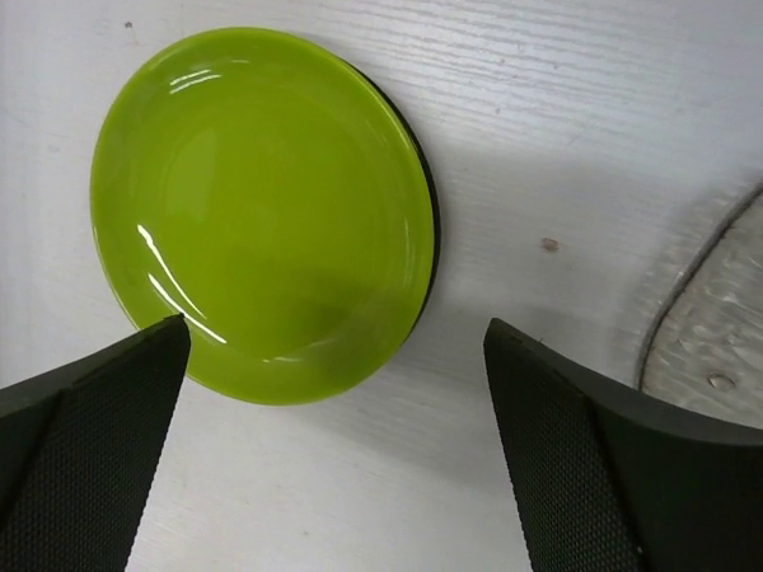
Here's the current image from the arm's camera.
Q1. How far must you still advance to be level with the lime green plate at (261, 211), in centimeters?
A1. The approach depth from the fingertips to the lime green plate at (261, 211) is about 7.5 centimeters.

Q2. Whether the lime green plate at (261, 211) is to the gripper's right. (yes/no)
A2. No

